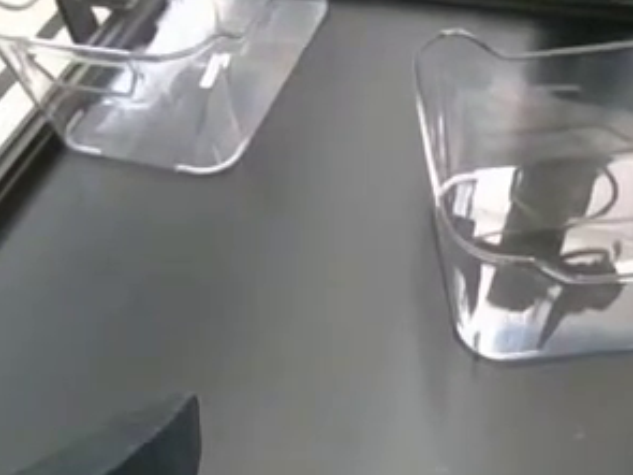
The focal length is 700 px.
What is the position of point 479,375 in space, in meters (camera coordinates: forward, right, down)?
(0.373, 0.090, 0.076)

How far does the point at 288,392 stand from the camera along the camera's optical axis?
0.383m

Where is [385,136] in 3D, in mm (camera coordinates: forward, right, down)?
(508, 50, -72)

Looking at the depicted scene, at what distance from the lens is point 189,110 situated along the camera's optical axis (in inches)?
18.41

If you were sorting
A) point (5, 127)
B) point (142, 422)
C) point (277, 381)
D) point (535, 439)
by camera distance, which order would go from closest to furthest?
point (142, 422)
point (535, 439)
point (277, 381)
point (5, 127)

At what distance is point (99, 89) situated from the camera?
1.551 ft

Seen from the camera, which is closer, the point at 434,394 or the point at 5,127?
the point at 434,394

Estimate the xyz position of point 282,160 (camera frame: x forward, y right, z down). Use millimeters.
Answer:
(505, -23, -54)

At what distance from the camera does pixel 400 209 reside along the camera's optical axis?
45.9 centimetres

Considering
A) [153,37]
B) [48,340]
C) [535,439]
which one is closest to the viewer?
[535,439]

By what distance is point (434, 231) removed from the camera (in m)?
0.444

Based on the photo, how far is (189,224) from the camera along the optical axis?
476mm

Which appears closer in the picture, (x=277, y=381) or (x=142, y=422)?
(x=142, y=422)

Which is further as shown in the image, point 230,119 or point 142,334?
point 230,119

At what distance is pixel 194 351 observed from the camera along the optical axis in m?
0.410

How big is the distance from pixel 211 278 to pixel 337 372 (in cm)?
10.9

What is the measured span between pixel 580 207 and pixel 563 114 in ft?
0.294

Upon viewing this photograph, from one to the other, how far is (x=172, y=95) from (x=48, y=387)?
0.638 ft

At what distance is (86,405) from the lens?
397 millimetres

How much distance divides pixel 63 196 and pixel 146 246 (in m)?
0.085

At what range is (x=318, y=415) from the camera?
371mm

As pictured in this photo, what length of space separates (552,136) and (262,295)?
0.763 feet
